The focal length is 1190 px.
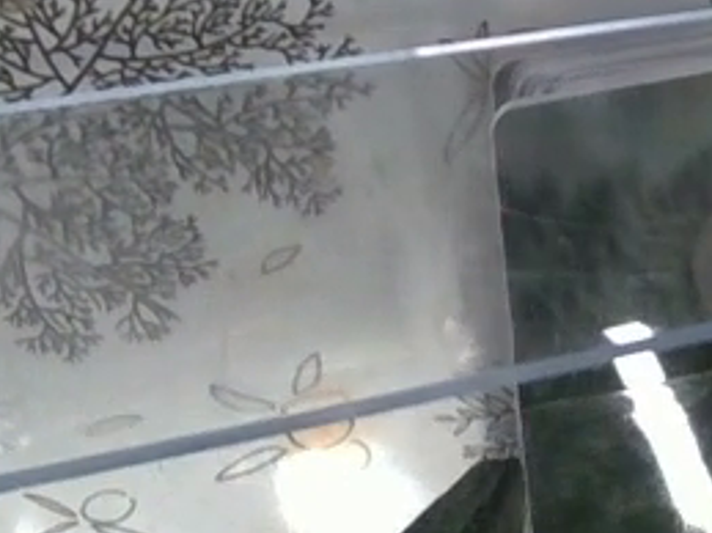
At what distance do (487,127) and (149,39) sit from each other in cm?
4.1

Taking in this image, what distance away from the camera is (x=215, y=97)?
147 millimetres

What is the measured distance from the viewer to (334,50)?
14.6cm

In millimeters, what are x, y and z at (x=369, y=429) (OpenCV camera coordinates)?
(3, 24, 179)

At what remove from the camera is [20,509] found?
17.7cm

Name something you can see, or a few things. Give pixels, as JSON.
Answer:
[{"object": "clear plastic rectangular box", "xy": [20, 289]}]

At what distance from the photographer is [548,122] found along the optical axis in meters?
0.149

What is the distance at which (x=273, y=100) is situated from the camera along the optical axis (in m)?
0.147

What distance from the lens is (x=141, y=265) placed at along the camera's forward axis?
0.518 ft

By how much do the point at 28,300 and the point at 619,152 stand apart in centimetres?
7.6

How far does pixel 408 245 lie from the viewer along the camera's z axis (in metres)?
0.162

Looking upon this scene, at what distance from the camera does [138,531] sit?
18.3 centimetres

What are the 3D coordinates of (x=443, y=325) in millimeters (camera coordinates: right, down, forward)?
(13, 8, 169)

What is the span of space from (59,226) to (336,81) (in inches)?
1.48

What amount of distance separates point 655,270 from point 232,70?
0.184 feet
